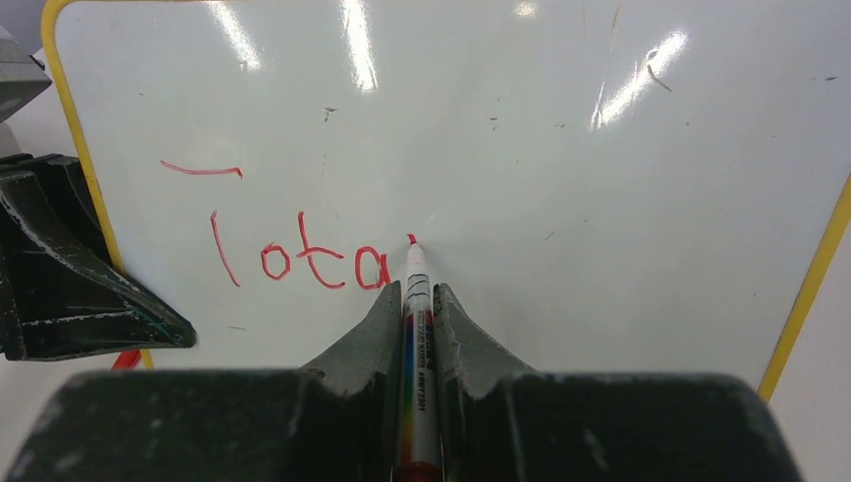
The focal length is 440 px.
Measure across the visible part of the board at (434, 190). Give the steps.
True span: about 35.4 cm
Endpoints: (94, 189), (839, 193)
Span in the image = sqrt((839 - 94)^2 + (193 - 189)^2) = 745 px
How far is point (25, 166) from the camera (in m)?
0.226
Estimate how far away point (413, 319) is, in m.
0.127
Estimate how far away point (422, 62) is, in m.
0.179
